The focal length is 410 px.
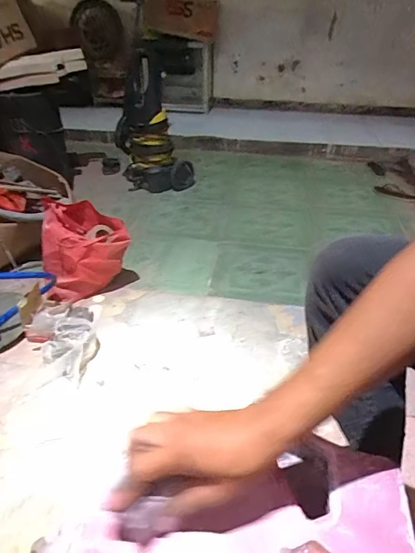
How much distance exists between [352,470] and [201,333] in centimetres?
84.1

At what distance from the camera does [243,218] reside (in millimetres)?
1842

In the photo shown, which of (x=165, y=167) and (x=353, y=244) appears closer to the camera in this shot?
(x=353, y=244)

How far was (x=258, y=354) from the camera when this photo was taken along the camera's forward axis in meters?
1.168

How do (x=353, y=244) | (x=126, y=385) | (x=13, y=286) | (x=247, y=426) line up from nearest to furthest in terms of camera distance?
1. (x=247, y=426)
2. (x=353, y=244)
3. (x=126, y=385)
4. (x=13, y=286)

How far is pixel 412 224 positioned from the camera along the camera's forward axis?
1.877 metres

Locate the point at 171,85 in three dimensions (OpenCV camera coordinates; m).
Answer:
(-0.232, -1.236, 2.632)

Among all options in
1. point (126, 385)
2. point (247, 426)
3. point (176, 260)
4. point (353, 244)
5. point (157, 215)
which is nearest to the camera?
point (247, 426)

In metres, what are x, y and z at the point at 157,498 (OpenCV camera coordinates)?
(-0.042, 0.188, 0.343)

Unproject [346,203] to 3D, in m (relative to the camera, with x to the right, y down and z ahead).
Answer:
(0.696, -0.366, 2.030)

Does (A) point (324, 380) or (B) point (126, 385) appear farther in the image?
(B) point (126, 385)

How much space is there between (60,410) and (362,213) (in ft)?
5.257

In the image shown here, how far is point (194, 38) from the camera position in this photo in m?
2.478

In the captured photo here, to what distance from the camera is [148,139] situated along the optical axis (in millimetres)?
1887

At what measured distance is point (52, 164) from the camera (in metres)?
2.095

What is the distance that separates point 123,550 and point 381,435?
0.321 meters

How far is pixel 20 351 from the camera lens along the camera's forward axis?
1.151 m

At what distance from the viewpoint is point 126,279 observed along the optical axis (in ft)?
4.651

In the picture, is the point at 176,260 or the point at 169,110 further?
the point at 169,110

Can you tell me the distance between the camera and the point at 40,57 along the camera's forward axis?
64.51 inches

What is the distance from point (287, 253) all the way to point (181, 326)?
58.2cm

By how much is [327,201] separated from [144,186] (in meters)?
0.924

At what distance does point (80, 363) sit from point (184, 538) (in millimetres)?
777
